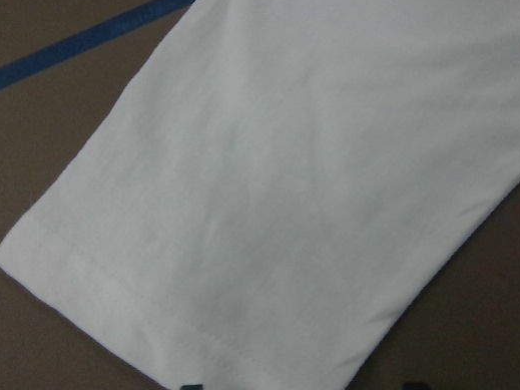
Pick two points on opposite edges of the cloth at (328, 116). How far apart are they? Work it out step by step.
Physical size ~ 14.3 cm
Opposite edges: (190, 8), (473, 230)
Size in the image = sqrt((473 - 190)**2 + (230 - 8)**2) = 360 px
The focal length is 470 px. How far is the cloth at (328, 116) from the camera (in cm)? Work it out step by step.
Distance = focal length * physical size / size in the image = 470 * 14.3 / 360 = 18.7 cm
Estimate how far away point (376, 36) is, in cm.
18.9
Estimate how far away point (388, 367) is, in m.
0.155
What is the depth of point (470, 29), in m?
0.187
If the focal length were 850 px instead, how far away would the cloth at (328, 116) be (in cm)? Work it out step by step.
Distance = focal length * physical size / size in the image = 850 * 14.3 / 360 = 33.8 cm
